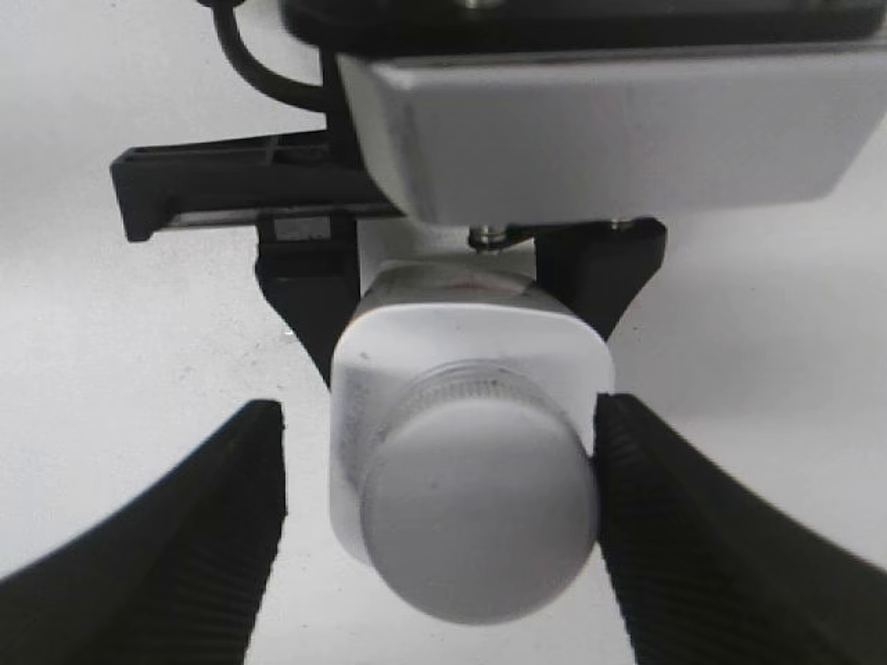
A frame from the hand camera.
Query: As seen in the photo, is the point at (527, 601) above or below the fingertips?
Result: below
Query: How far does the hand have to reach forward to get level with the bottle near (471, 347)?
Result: 1.4 centimeters
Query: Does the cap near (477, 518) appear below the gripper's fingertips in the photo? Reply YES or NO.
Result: YES
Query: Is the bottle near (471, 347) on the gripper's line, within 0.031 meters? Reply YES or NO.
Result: YES
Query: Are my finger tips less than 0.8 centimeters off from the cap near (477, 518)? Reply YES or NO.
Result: NO
